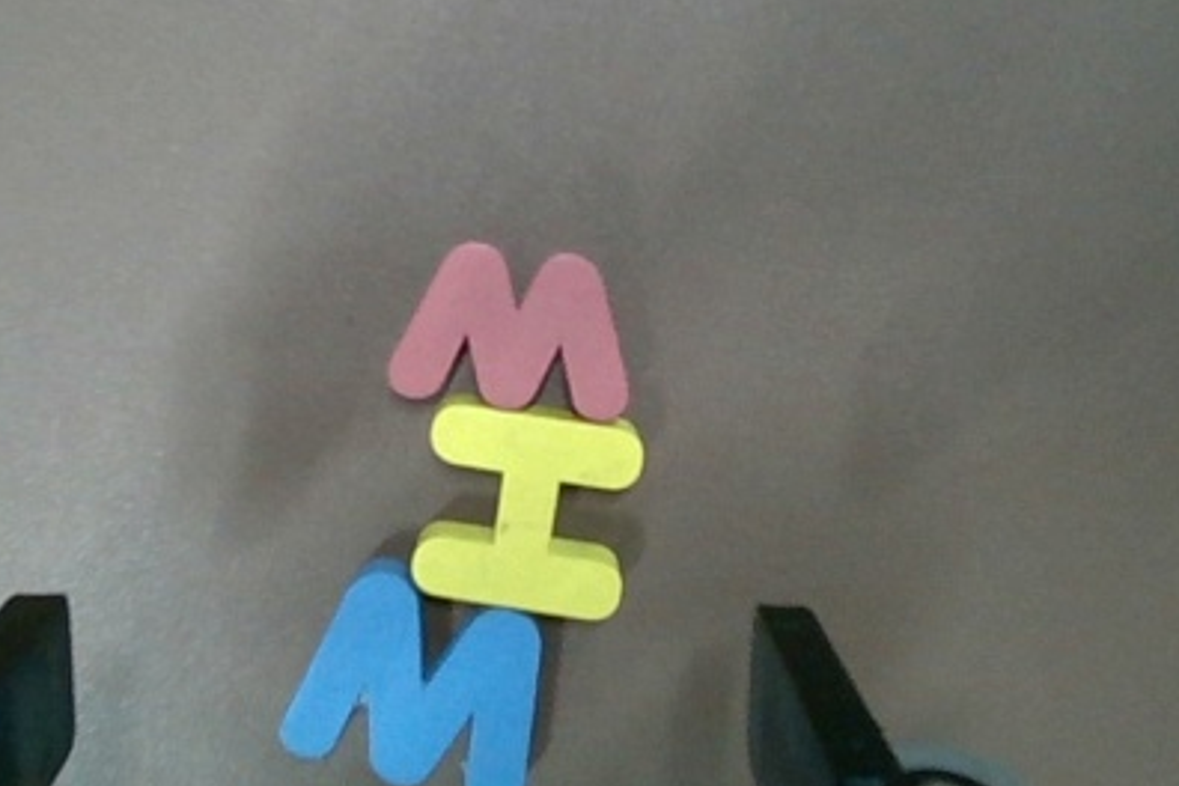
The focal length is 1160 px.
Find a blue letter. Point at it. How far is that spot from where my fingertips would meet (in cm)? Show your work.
Where the fingertips would meet: pixel (413, 663), depth ≈ 16.4 cm
Blue letter: pixel (367, 662), depth ≈ 17.4 cm
Forward = object depth - fingertip depth = 17.4 - 16.4 = 1.0 cm
Right of the fingertips ≈ -0.7 cm
Down from the fingertips ≈ 0.3 cm
Distance = √(forward² + right² + down²) = √(1.0² + (-0.7)² + 0.3²) = 1.3 cm
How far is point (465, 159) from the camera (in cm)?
17.7
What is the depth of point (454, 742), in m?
0.182
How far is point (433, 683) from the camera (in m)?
0.173
